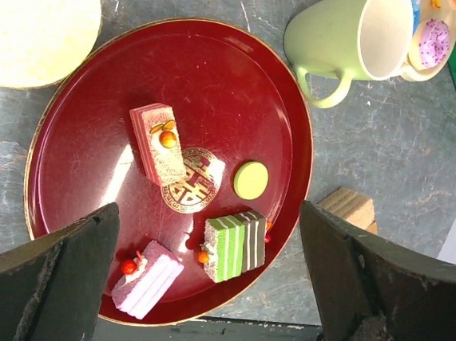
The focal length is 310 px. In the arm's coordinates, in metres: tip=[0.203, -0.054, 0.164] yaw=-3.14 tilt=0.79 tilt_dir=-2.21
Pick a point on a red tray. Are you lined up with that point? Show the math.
Red tray: pixel (88, 137)
Spot straight below the gripper: (119, 153)
Error right in the picture ≈ -0.025 m
Error up in the picture ≈ 0.017 m
Picture right, in the arm's axes = (cos(yaw), sin(yaw)) = (cos(-3.14), sin(-3.14)) = (-1.000, -0.002)
Picture up, in the arm's axes = (-sin(yaw), cos(yaw)) = (0.002, -1.000)
Move = error right × picture right + error up × picture up = -0.025 × (-1.000, -0.002) + 0.017 × (0.002, -1.000) = (0.025, -0.017) m
Goal = tip + move = (0.203, -0.054) + (0.025, -0.017) = (0.228, -0.071) m
Length of the move = √(0.025² + (-0.017)²) = 0.030 m
Lined up (within 0.02 m)? 0.030 ≥ 0.02, so no
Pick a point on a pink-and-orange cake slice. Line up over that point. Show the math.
Pink-and-orange cake slice: pixel (157, 143)
Spot straight below the gripper: (119, 153)
Error right in the picture ≈ 0.022 m
Error up in the picture ≈ 0.013 m
Picture right, in the arm's axes = (cos(yaw), sin(yaw)) = (cos(-3.14), sin(-3.14)) = (-1.000, -0.002)
Picture up, in the arm's axes = (-sin(yaw), cos(yaw)) = (0.002, -1.000)
Move = error right × picture right + error up × picture up = 0.022 × (-1.000, -0.002) + 0.013 × (0.002, -1.000) = (-0.022, -0.013) m
Goal = tip + move = (0.203, -0.054) + (-0.022, -0.013) = (0.181, -0.067) m
Length of the move = √((-0.022)² + (-0.013)²) = 0.026 m
Lined up to begin with (within 0.02 m)? 0.026 ≥ 0.02, so no
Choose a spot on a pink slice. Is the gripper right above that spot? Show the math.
Pink slice: pixel (148, 279)
Spot straight below the gripper: (119, 153)
Error right in the picture ≈ 0.011 m
Error up in the picture ≈ -0.117 m
Picture right, in the arm's axes = (cos(yaw), sin(yaw)) = (cos(-3.14), sin(-3.14)) = (-1.000, -0.002)
Picture up, in the arm's axes = (-sin(yaw), cos(yaw)) = (0.002, -1.000)
Move = error right × picture right + error up × picture up = 0.011 × (-1.000, -0.002) + (-0.117) × (0.002, -1.000) = (-0.011, 0.117) m
Goal = tip + move = (0.203, -0.054) + (-0.011, 0.117) = (0.192, 0.063) m
Length of the move = √((-0.011)² + 0.117²) = 0.118 m
Lined up (within 0.02 m)? 0.118 ≥ 0.02, so no
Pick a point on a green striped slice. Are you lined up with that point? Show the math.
Green striped slice: pixel (234, 245)
Spot straight below the gripper: (119, 153)
Error right in the picture ≈ 0.108 m
Error up in the picture ≈ -0.109 m
Picture right, in the arm's axes = (cos(yaw), sin(yaw)) = (cos(-3.14), sin(-3.14)) = (-1.000, -0.002)
Picture up, in the arm's axes = (-sin(yaw), cos(yaw)) = (0.002, -1.000)
Move = error right × picture right + error up × picture up = 0.108 × (-1.000, -0.002) + (-0.109) × (0.002, -1.000) = (-0.108, 0.109) m
Goal = tip + move = (0.203, -0.054) + (-0.108, 0.109) = (0.095, 0.055) m
Length of the move = √((-0.108)² + 0.109²) = 0.153 m
Lined up (within 0.02 m)? 0.153 ≥ 0.02, so no
